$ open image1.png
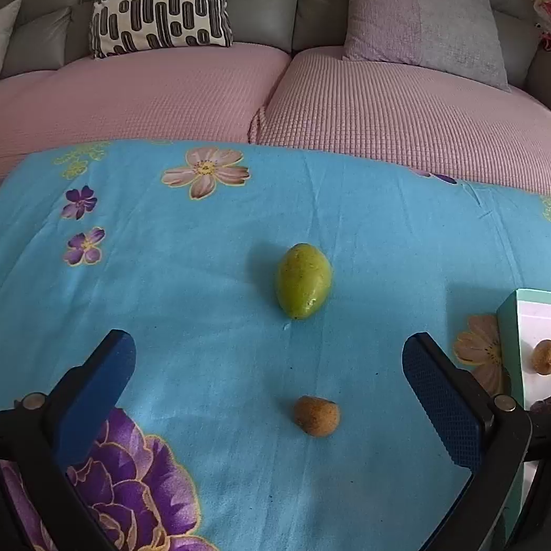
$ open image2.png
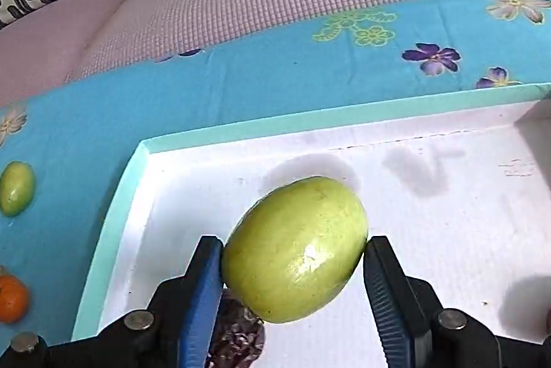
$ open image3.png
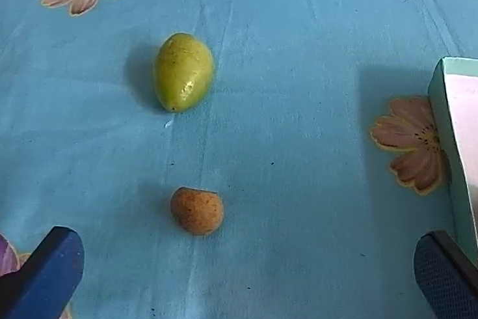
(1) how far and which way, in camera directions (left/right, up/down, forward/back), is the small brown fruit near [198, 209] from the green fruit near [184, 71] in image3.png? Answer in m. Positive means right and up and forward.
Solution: +0.014, -0.066, -0.052
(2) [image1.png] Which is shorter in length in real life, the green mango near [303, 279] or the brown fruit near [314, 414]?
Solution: brown fruit
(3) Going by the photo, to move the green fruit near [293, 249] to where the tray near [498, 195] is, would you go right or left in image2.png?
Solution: right
